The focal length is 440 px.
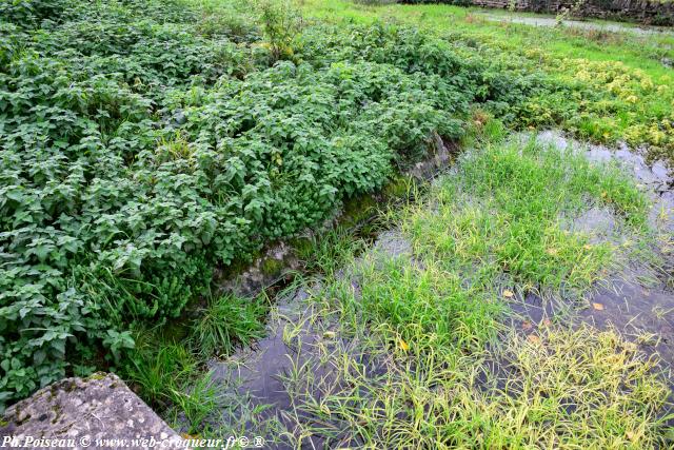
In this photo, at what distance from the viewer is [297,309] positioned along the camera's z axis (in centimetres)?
532

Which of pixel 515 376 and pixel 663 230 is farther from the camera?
pixel 663 230

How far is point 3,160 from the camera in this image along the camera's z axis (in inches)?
197

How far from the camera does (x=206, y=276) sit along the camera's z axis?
4941mm

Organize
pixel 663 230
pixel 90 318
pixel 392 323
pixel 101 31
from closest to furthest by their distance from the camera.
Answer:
pixel 90 318 < pixel 392 323 < pixel 663 230 < pixel 101 31

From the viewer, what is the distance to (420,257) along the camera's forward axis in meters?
6.13

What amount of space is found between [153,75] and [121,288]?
198 inches

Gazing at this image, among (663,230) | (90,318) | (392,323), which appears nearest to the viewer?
(90,318)

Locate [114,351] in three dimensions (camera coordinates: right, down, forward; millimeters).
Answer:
(-1989, 1128, 3963)

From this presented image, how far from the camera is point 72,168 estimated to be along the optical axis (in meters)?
5.06

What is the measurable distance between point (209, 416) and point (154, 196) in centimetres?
264

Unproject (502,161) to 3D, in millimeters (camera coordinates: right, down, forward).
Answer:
(2988, -1138, 7996)

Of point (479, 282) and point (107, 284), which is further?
point (479, 282)

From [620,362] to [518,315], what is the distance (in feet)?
3.56

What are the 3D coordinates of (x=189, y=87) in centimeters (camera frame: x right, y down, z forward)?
(-265, -245, 795)

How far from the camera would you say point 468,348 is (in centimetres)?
482

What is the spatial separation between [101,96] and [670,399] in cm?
803

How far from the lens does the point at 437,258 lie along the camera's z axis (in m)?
6.08

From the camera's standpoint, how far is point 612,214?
7.11 metres

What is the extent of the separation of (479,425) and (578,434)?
91cm

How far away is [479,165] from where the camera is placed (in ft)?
26.4

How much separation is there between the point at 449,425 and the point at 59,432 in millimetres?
3076

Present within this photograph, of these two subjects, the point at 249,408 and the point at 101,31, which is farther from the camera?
the point at 101,31
